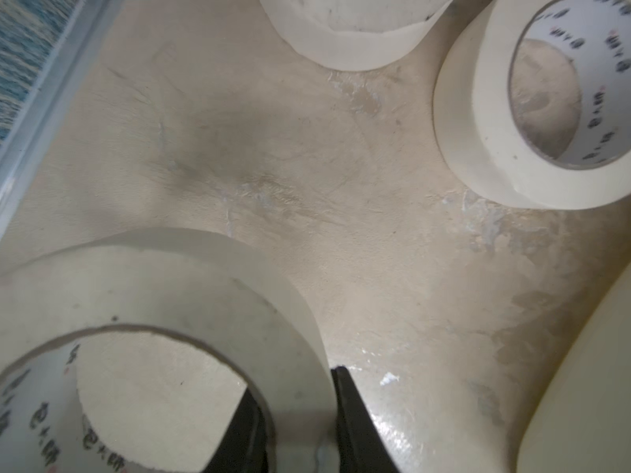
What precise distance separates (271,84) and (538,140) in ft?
0.56

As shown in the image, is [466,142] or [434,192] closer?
[466,142]

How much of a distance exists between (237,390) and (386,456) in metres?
0.14

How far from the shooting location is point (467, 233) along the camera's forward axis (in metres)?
0.17

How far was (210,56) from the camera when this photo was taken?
153 millimetres

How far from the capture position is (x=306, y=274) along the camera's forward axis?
169mm

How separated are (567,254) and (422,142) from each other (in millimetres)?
121

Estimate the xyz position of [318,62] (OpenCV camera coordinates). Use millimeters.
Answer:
(2, -97, 156)

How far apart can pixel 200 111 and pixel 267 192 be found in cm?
5.9

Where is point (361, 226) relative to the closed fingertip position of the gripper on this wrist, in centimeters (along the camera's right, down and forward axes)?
(3.1, -5.5, 7.3)

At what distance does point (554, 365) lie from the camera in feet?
0.61

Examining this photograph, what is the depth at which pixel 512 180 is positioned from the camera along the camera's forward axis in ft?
0.46

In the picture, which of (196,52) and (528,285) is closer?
(196,52)

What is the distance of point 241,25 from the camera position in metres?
0.15

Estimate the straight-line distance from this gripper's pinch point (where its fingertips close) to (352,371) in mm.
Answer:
92

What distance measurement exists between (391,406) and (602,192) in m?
0.17

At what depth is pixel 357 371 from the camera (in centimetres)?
17.7

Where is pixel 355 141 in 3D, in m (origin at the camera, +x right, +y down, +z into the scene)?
(0.024, -0.055, 0.164)

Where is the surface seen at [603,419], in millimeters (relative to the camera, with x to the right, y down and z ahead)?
(146, 87, 141)

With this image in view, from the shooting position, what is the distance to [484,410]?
18.6cm

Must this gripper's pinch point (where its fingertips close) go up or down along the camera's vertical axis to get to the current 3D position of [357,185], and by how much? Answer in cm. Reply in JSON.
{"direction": "up", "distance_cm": 7.9}

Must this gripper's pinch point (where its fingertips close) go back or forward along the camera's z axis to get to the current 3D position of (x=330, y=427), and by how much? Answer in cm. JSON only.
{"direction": "back", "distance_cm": 2.7}

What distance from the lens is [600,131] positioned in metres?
0.16

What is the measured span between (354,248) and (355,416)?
0.10 metres
